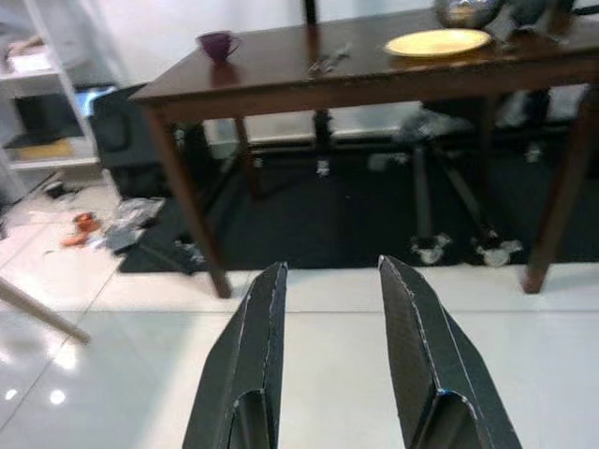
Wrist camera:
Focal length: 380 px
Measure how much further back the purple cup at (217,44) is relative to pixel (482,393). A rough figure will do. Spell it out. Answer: Eight hundred eighty millimetres.
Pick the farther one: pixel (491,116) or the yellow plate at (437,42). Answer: Pixel (491,116).
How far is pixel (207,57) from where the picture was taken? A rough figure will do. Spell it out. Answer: One thousand twenty-one millimetres.
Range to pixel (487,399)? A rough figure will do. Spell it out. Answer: Sixty-four millimetres.
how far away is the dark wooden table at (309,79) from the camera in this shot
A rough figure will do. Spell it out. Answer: Seven hundred fifty-two millimetres.
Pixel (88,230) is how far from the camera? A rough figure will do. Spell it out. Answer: One thousand five hundred twenty-one millimetres.
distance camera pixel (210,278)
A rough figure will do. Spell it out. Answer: One thousand one hundred sixteen millimetres.
